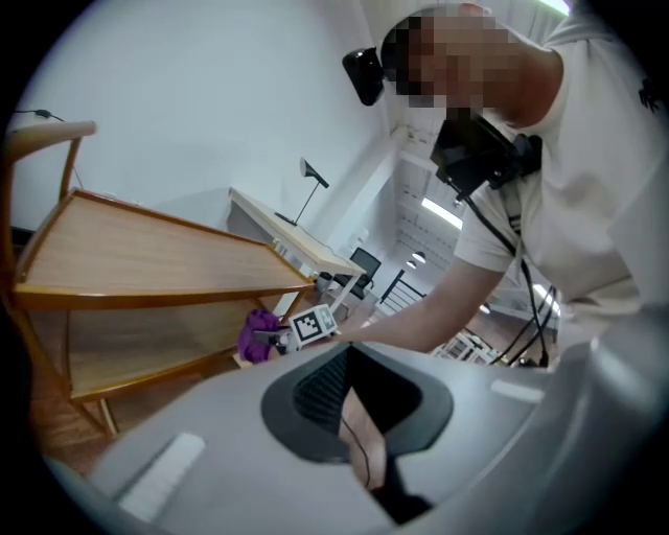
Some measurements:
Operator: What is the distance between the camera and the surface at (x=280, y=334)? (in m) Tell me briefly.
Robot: 0.33 metres from the camera.
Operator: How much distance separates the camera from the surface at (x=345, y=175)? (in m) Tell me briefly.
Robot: 1.87 metres from the camera.
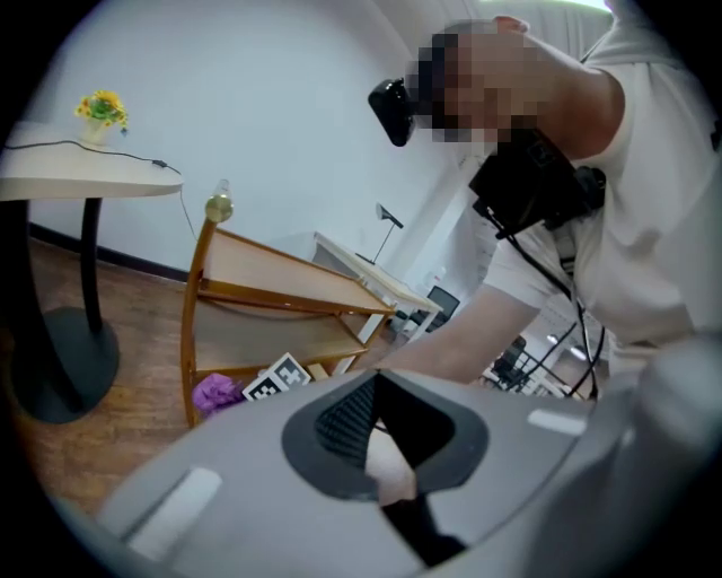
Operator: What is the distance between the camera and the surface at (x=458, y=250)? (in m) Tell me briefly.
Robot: 3.48 metres from the camera.
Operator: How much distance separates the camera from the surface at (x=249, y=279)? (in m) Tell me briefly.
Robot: 0.29 metres from the camera.
